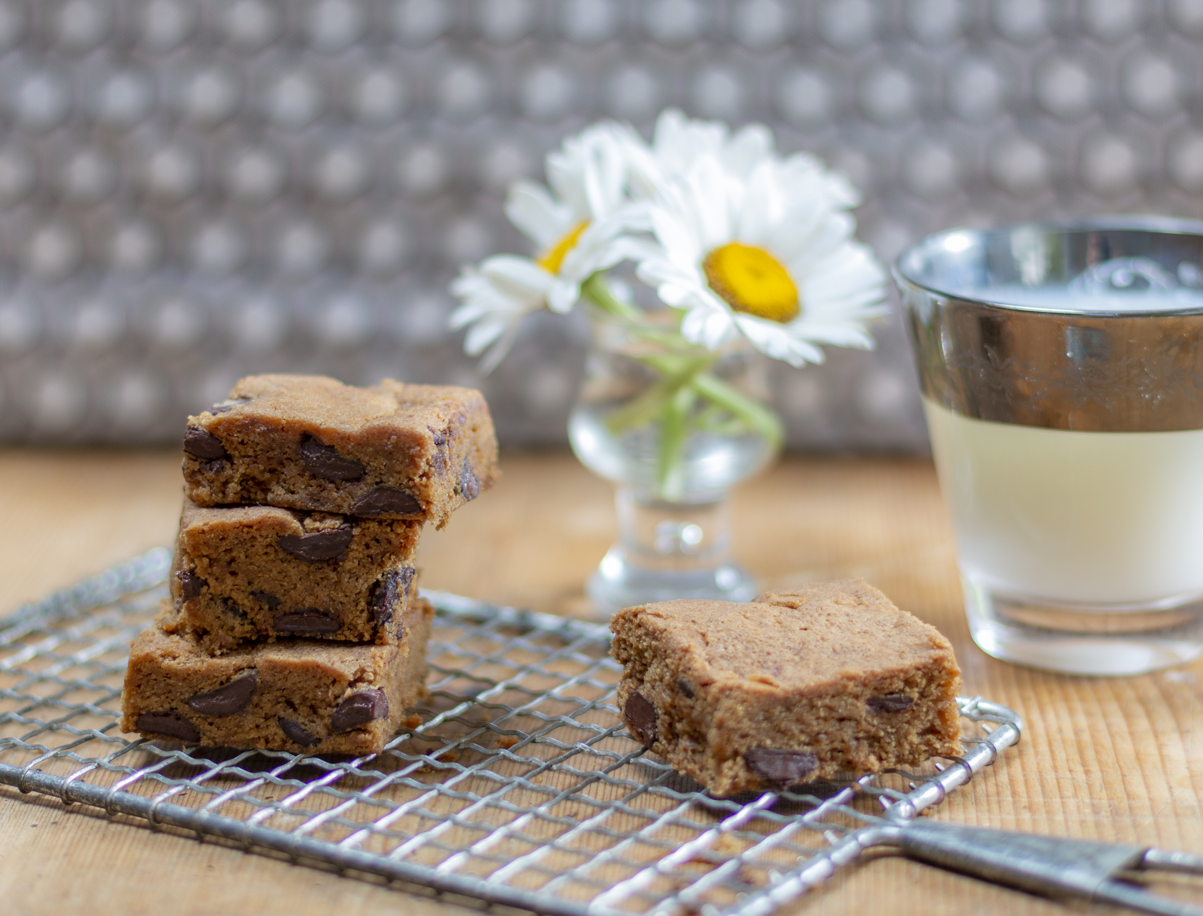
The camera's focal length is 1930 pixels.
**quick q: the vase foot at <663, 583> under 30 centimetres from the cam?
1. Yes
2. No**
2. No

